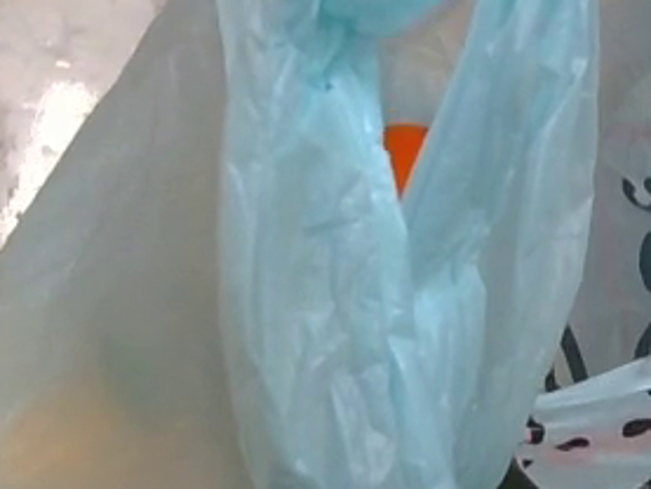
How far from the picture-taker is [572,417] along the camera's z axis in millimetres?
159

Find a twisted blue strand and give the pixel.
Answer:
(396, 330)

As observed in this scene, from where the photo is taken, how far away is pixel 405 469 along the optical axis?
0.288 feet

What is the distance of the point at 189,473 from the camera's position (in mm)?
331

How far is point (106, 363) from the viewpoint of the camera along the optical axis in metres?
0.34

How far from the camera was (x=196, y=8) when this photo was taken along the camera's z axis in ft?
1.38

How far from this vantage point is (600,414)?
0.16 meters

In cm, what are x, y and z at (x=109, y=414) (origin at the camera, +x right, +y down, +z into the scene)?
(-7.3, 5.9, 33.3)

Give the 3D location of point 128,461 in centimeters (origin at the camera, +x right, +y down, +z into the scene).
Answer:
(-6.6, 7.5, 32.8)

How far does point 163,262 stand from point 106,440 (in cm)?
6.7

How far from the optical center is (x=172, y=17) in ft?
1.37

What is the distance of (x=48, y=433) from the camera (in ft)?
1.08
